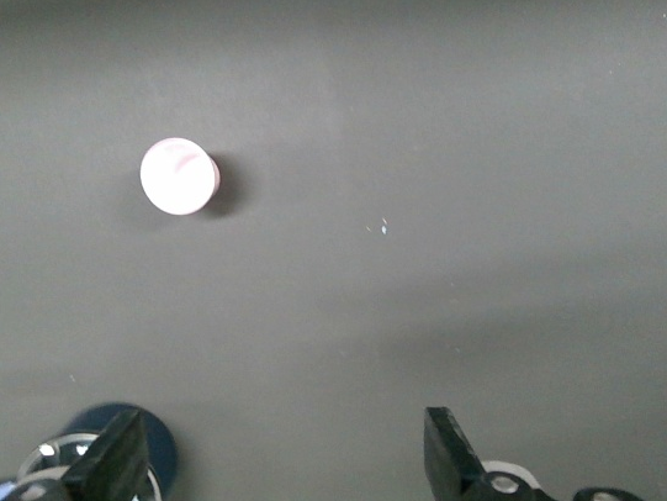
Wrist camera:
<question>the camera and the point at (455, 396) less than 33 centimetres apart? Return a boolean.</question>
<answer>False</answer>
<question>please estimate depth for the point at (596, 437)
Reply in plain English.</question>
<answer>Around 64.1 centimetres.</answer>
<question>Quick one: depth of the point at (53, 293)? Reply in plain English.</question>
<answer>The point at (53, 293) sits about 58.7 centimetres away.</answer>
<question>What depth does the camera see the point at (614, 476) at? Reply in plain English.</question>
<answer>That's 65.0 centimetres.</answer>
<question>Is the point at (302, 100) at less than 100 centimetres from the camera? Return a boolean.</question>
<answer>True</answer>
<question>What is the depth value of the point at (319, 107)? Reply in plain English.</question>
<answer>The camera is 56.6 centimetres from the point at (319, 107).</answer>
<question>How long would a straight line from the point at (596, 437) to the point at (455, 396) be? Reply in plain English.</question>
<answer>About 20.1 centimetres apart.</answer>
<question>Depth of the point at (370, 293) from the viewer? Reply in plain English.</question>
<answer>60.2 centimetres, roughly.</answer>
